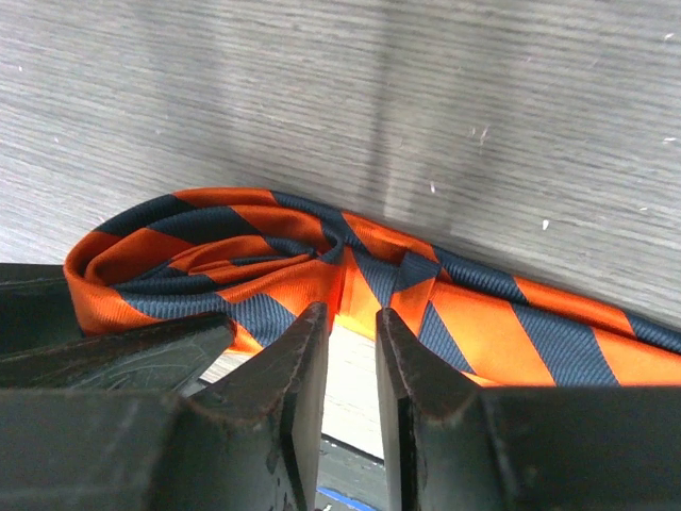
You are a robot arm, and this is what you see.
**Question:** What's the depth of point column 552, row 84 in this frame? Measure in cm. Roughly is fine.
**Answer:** About 11 centimetres from the camera.

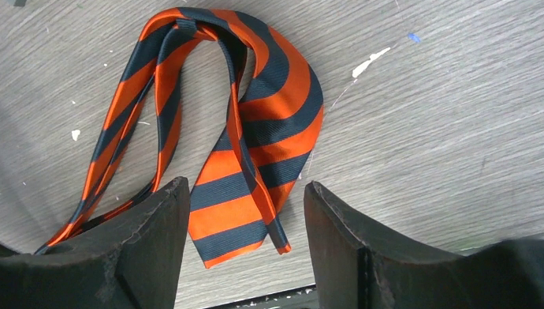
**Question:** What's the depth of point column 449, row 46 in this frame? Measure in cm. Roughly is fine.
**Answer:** About 21 centimetres from the camera.

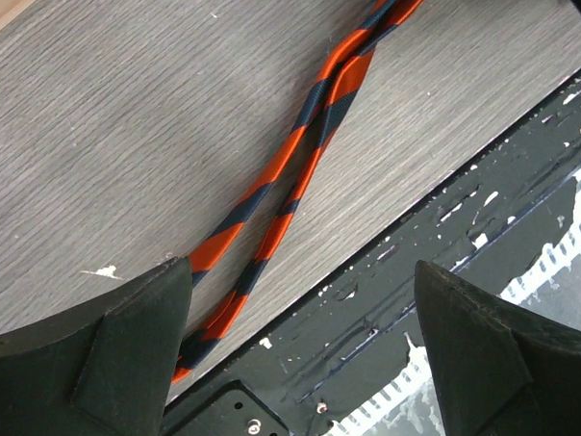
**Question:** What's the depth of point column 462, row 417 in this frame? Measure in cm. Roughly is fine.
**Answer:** About 10 centimetres from the camera.

